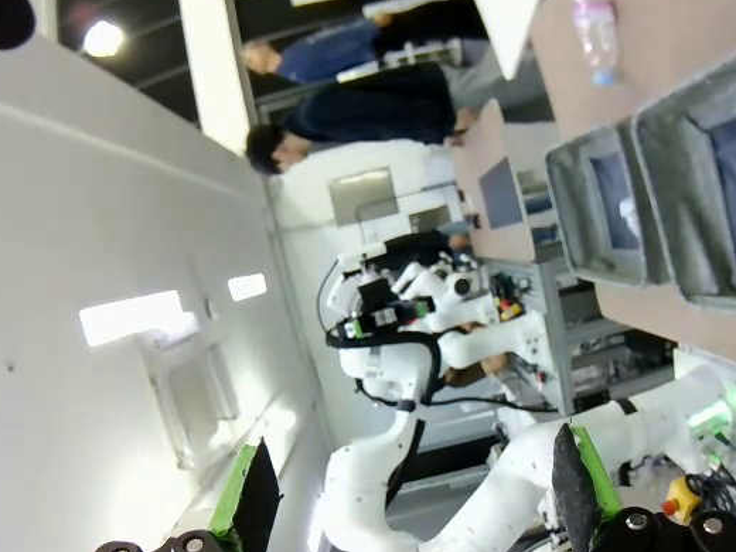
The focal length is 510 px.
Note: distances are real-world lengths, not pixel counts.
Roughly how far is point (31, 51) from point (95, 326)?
1414 mm

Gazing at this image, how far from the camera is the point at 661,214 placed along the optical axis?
502mm

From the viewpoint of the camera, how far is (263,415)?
3.88 metres

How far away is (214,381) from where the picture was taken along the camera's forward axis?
3.22 meters

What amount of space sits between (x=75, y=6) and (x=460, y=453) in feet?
24.07

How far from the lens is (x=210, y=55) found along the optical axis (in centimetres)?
542.4

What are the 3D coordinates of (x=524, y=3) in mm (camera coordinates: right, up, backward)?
(407, 732, -1204)

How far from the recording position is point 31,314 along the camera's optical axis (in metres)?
1.75

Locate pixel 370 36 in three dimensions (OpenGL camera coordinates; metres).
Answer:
(0.005, 1.293, -2.586)

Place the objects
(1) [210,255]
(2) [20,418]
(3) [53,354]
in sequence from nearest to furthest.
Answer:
(2) [20,418], (3) [53,354], (1) [210,255]

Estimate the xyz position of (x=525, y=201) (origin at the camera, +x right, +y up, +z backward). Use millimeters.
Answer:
(576, 278, -1832)

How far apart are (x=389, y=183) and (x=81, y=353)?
418.8cm

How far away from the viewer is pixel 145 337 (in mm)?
2580

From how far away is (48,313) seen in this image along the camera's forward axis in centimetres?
186.1

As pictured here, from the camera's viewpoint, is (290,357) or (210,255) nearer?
(210,255)

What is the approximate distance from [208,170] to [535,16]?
3682 mm

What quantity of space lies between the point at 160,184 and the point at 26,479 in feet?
7.32

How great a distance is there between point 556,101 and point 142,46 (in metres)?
6.04

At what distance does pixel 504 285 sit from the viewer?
7.780 ft

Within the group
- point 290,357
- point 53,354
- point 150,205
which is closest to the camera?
point 53,354

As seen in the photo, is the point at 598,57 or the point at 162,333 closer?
the point at 598,57

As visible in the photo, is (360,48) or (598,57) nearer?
(598,57)

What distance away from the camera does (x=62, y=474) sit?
1.64 meters
